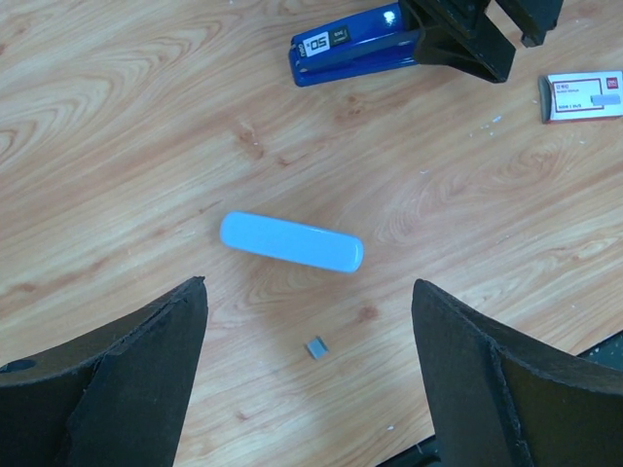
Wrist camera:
Depth to the point at column 499, row 125, please. Round it. Spell it out.
Thirty-six centimetres
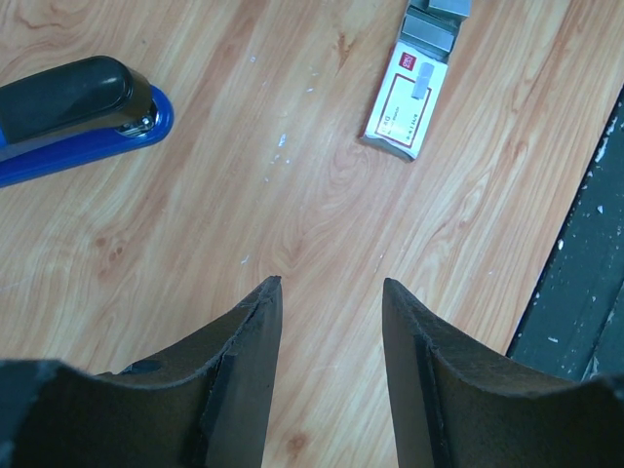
Depth to the point at column 15, row 281, please. Round it. Spell it out.
Twenty-five centimetres
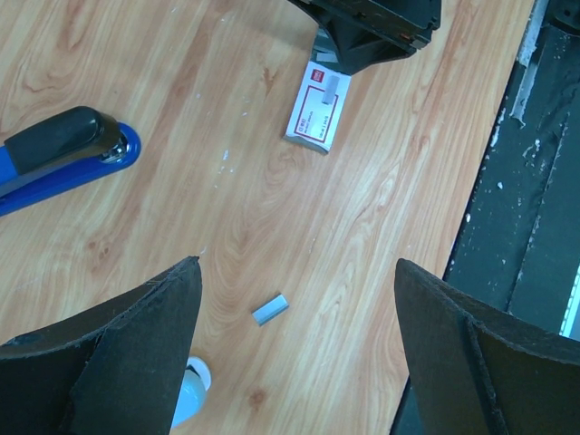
Depth to the point at column 325, row 362, please. Round it. Spell it out.
Thirty-two centimetres
